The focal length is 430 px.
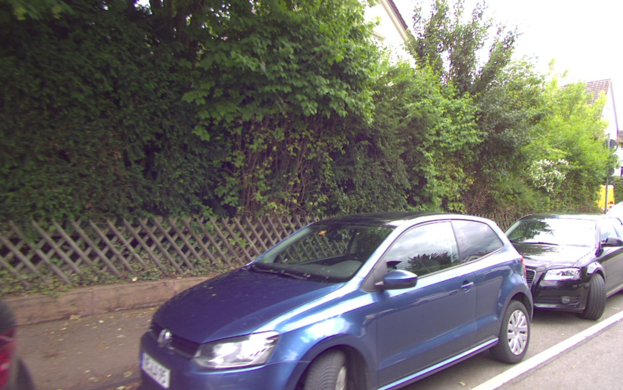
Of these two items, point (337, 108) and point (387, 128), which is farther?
point (387, 128)

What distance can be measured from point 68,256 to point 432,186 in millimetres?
7350

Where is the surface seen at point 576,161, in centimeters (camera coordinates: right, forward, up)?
(885, 1433, 108)

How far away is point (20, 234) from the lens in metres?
4.59

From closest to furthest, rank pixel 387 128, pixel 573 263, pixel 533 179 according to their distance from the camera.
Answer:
pixel 573 263, pixel 387 128, pixel 533 179

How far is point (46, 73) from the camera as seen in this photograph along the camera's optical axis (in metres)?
4.54

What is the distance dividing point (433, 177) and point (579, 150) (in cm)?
805

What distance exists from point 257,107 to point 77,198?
8.36 feet

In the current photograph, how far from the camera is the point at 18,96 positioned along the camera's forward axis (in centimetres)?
457

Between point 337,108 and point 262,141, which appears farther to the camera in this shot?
point 262,141

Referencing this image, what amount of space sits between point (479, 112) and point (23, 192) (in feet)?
30.3

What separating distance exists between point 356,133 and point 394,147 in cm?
109

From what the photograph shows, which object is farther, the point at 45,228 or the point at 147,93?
the point at 147,93

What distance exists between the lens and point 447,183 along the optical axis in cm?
1000

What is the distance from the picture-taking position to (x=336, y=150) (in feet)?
29.3

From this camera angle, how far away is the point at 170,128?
5702 millimetres

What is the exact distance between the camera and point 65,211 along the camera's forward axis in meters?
4.92

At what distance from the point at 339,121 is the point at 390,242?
178 inches

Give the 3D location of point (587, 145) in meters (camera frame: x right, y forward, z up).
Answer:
(9.30, 14.51, 1.61)

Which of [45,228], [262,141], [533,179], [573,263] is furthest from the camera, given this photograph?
[533,179]

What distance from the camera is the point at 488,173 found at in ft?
36.3

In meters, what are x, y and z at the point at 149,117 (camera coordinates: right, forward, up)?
(-2.11, 5.54, 0.96)

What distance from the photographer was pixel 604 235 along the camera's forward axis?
6414mm
